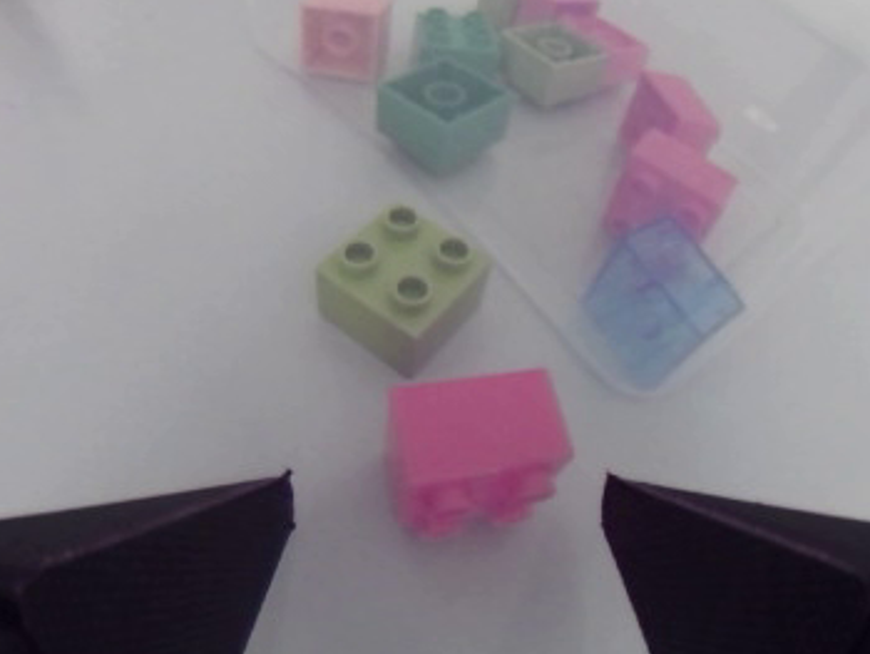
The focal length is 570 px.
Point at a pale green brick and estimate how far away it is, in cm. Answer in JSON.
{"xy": [403, 277], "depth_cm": 12.9}
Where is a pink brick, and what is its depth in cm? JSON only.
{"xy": [480, 443], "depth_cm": 10.1}
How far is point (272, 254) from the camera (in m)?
0.156
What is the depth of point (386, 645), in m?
0.106
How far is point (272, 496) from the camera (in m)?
0.096
